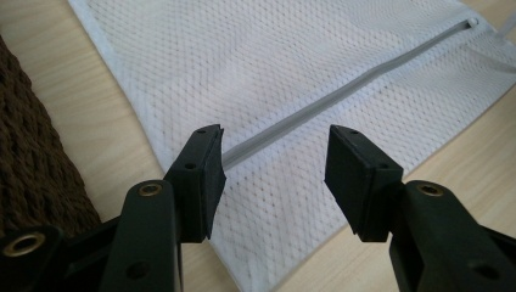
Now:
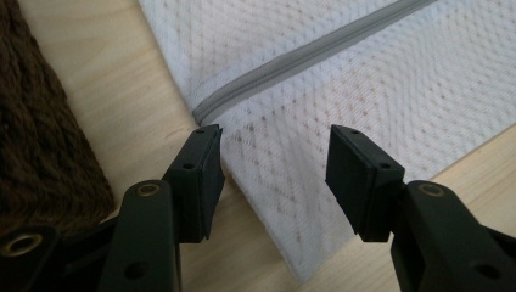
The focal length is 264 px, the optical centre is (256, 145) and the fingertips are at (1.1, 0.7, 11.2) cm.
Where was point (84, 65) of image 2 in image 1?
[94, 158]
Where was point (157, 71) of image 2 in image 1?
[149, 159]
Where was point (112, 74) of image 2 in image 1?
[115, 164]
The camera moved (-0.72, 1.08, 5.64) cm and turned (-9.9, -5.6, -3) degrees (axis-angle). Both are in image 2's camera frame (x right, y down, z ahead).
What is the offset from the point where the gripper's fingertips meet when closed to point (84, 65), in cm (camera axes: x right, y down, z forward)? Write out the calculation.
Match in image 1: (94, 158)
Lens distortion: small
Without the rotation = (94, 158) rotated by (9.9, 5.6, 3) degrees = (127, 105)
Parallax in x = 127 - 84 = 43 px
Pixels from centre = 127 - 256 = -129 px
Depth = (focal length × move right - pixels from centre × move ahead) / parallax = (264 × (-0.72) - (-129) × 5.64) / 43 = (-190.08 - (-727.56)) / 43 = 537.48 / 43 = 12.5 cm
Right of the camera = (x - centre x) × depth / focal length = (84 - 256) × 12.5 / 264 = -8.1 cm
Down from the camera = (y - centre y) × depth / focal length = (65 - 145) × 12.5 / 264 = -3.8 cm
From the fingertips = (right, down, depth) - fingertips = (-8.1, -3.8, 12.5) - (1.1, 0.7, 11.2) = (-9.2, -4.5, 1.3) cm
Between the fingers? no
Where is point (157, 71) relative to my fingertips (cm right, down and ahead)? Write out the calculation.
Match in image 1: (149, 159)
Lens distortion: small
Without the rotation = (149, 159) rotated by (9.9, 5.6, 3) degrees = (178, 109)
Parallax in y = 109 - 71 = 38 px
Pixels from centre = 109 - 145 = -36 px
Depth = (focal length × move down - pixels from centre × move ahead) / parallax = (264 × 1.08 - (-36) × 5.64) / 38 = (285.12 - (-203.04)) / 38 = 488.16 / 38 = 12.8 cm
Right of the camera = (x - centre x) × depth / focal length = (157 - 256) × 12.8 / 264 = -4.8 cm
Down from the camera = (y - centre y) × depth / focal length = (71 - 145) × 12.8 / 264 = -3.6 cm
From the fingertips = (right, down, depth) - fingertips = (-4.8, -3.6, 12.8) - (1.1, 0.7, 11.2) = (-5.9, -4.3, 1.6) cm
Between the fingers? no
